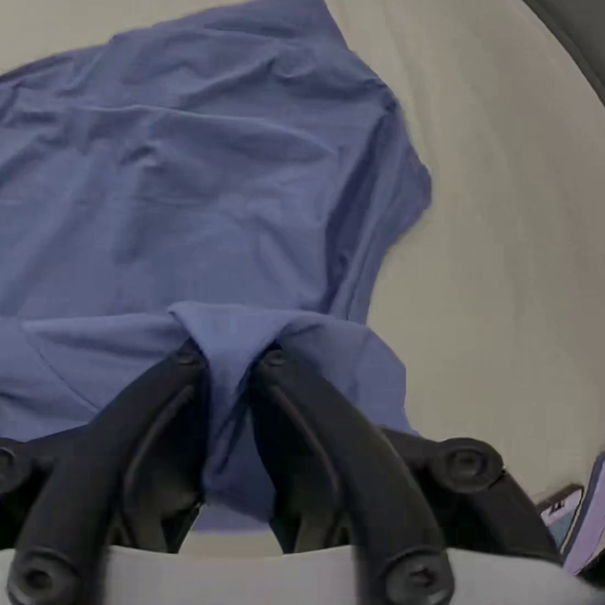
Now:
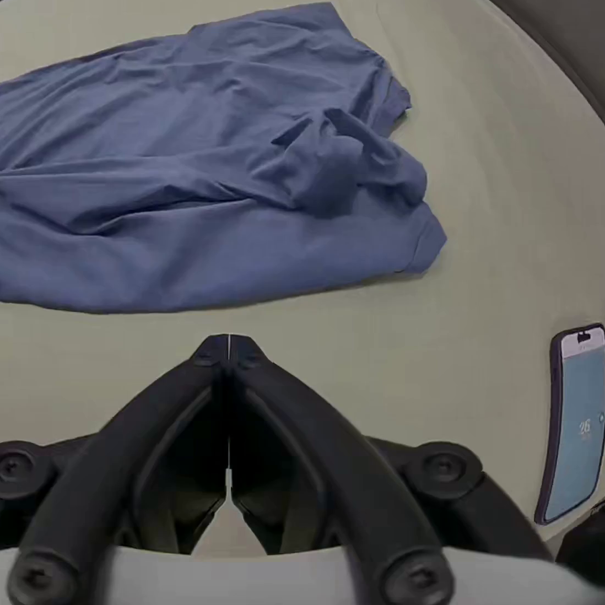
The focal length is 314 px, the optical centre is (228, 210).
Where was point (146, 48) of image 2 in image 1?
[54, 69]
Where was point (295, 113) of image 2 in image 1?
[240, 214]
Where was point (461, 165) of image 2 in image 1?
[483, 303]
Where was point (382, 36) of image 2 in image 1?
[391, 48]
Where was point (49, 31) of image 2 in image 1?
out of view
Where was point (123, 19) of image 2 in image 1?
[50, 15]
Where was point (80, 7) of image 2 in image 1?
out of view
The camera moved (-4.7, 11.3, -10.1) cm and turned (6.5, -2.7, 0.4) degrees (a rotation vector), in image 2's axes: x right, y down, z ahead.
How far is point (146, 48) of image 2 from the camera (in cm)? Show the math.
In image 1: (54, 69)
Lens distortion: too large to triangulate
Depth: about 37.6 cm
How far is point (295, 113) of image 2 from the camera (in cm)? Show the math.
In image 1: (240, 214)
Lens distortion: small
Corrected for the turn = (240, 214) rotated by (-6.5, 2.7, -0.4) degrees = (255, 250)
Shift in y = 250 - 113 = 137 px
Pixels from centre = 250 - 210 = 40 px
Depth = (focal length * move down - pixels from centre * move ahead) / shift = (314 * 11.3 - 40 * (-10.1)) / 137 = (3548.2 - (-404)) / 137 = 3952.2 / 137 = 28.8 cm
